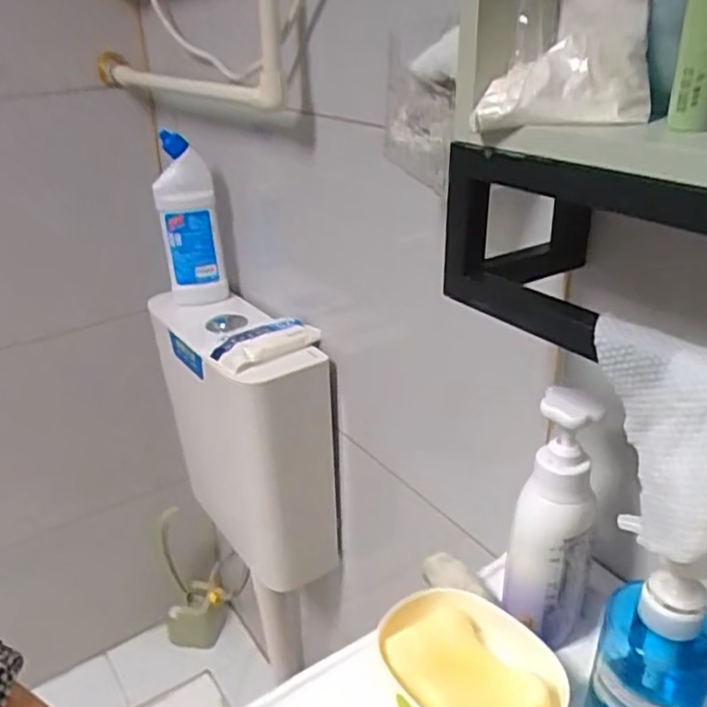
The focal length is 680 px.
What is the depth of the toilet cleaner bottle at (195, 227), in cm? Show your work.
Endpoints: (174, 131), (200, 305)
Physical span ≈ 25.2 cm
Span in pixels = √((200 − 174)² + (305 − 131)²) = 176 px
Depth = focal length × physical span / span in pixels = 680 × 25.2 / 176 = 97.4 cm
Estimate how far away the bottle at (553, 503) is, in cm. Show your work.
Endpoints: (577, 389), (536, 633)
Physical span ≈ 18.3 cm
Span in pixels = √((577 − 536)² + (633 − 389)²) = 247 px
Depth = focal length × physical span / span in pixels = 680 × 18.3 / 247 = 50.4 cm
